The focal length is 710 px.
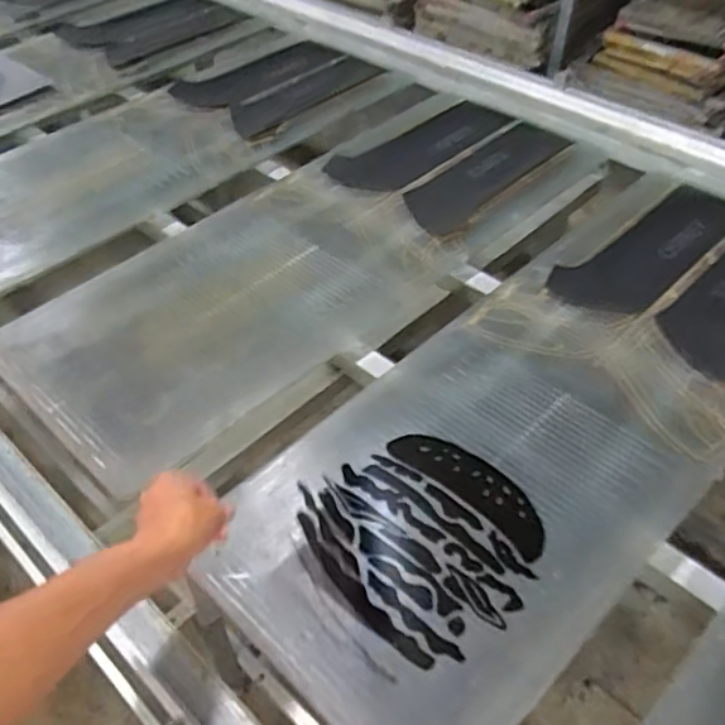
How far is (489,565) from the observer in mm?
788

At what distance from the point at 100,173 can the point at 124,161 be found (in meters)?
0.06

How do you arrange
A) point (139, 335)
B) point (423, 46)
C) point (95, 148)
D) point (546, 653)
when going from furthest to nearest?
point (423, 46) > point (95, 148) > point (139, 335) > point (546, 653)

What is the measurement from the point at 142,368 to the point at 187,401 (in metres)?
0.10

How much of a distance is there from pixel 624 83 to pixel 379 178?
146.7 cm

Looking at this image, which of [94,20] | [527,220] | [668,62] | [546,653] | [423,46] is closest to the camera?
[546,653]

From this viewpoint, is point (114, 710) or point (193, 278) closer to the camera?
point (193, 278)

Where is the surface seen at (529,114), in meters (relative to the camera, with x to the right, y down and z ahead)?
(0.332, -0.497, 1.487)

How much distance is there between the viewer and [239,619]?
756 mm

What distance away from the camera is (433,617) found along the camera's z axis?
0.75 meters

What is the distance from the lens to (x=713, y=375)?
3.217 feet

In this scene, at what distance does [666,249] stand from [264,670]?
3.353ft

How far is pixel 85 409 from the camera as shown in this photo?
940 millimetres

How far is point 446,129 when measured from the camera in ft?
4.68

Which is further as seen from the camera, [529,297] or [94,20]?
[94,20]

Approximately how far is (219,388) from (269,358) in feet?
0.30

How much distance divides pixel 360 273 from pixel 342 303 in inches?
3.09

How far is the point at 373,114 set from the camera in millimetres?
1501

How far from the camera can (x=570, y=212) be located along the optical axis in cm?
146.0

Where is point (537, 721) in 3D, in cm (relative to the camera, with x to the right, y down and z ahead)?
(34.2, 71.0, 140.5)

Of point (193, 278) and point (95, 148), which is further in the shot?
point (95, 148)

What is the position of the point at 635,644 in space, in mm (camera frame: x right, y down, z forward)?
(559, 582, 1486)

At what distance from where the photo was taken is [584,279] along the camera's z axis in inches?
43.92
